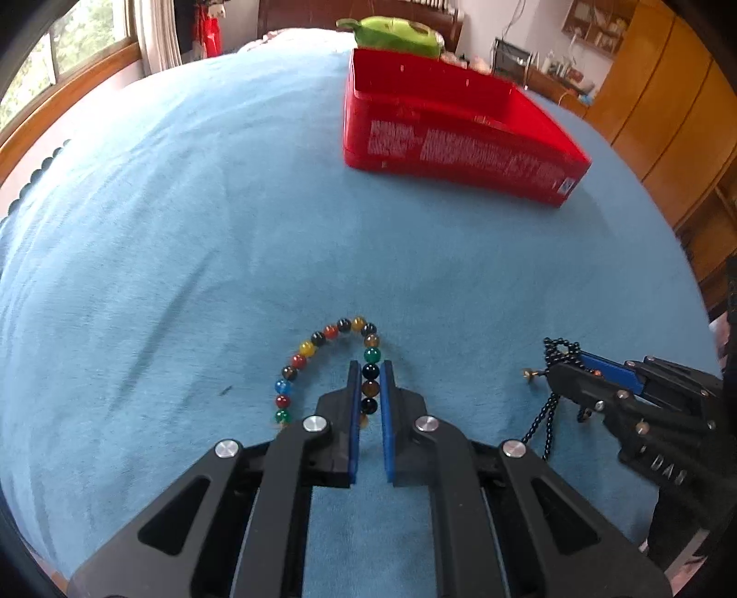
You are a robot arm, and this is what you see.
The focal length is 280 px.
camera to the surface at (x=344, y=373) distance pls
14.4 cm or so.
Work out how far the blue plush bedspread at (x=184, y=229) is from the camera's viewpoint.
I'd estimate 16.8 cm.
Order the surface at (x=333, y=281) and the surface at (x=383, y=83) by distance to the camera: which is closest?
The surface at (x=333, y=281), by the look of it.
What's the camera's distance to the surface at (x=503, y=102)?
Roughly 32.8 cm from the viewpoint.
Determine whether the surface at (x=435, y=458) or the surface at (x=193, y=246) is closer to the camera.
Should be the surface at (x=435, y=458).
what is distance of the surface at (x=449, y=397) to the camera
14.6 cm, roughly.
